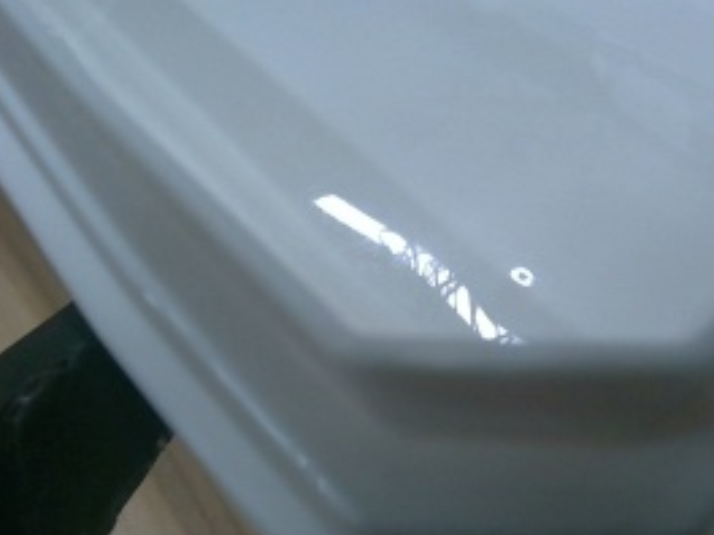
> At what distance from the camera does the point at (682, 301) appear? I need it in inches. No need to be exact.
7 inches
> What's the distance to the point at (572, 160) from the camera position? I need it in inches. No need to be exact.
8 inches
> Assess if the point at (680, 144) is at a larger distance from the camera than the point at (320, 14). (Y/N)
N
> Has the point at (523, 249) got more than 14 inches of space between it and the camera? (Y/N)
N
